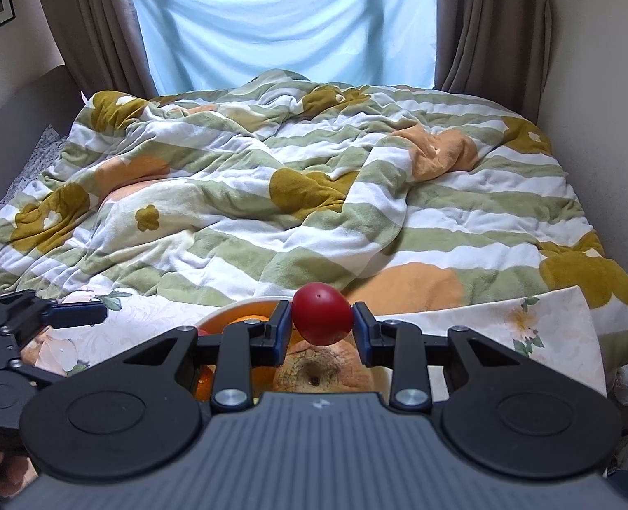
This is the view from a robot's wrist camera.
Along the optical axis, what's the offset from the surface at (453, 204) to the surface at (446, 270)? My estimate is -15.0 centimetres.
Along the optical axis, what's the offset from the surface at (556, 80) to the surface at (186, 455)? My estimate is -64.6 centimetres.
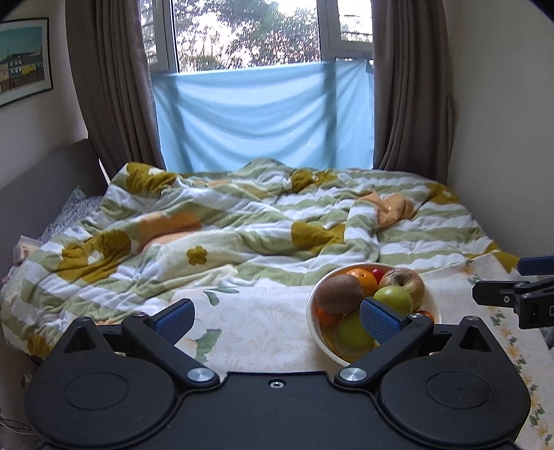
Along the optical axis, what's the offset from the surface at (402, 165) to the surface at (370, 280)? My estimate is -96.8 centimetres.
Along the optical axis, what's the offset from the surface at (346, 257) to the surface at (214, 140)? My estimate is 80.4 centimetres.
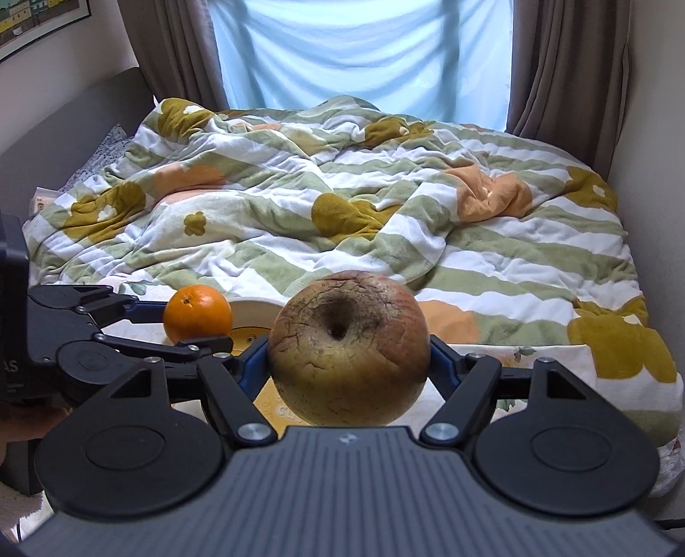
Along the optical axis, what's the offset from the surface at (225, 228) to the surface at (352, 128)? My estimate is 25.7 centimetres.
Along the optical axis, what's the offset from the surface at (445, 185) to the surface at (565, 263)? My estimate is -12.6 centimetres.
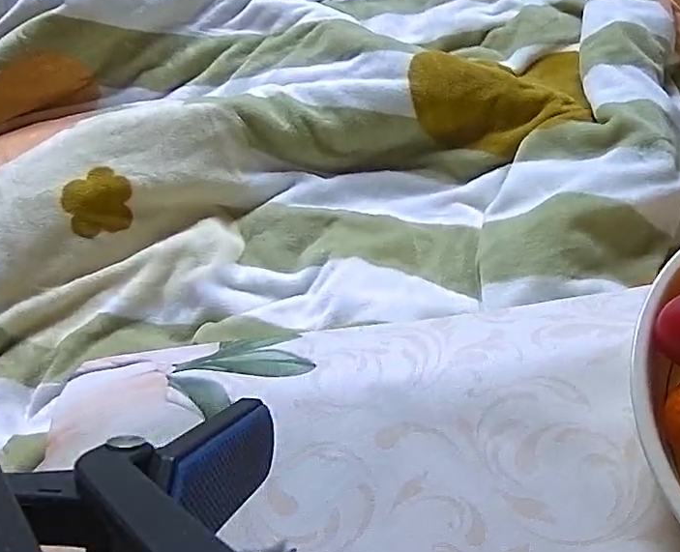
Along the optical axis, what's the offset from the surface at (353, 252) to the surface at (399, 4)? My estimate is 27.0 centimetres.
